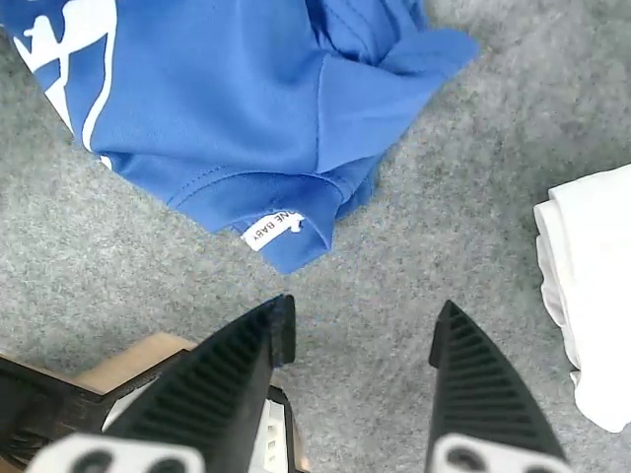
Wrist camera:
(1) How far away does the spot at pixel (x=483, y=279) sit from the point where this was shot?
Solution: 24.0 centimeters.
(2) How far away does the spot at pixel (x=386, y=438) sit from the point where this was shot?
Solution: 27.3 centimeters.
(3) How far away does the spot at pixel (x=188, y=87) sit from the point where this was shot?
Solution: 17.2 centimeters.
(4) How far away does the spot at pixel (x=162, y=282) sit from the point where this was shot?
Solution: 23.5 centimeters.
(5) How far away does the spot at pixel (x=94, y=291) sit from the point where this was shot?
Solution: 23.6 centimeters.
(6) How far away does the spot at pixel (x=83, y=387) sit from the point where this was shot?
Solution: 25.8 centimeters.
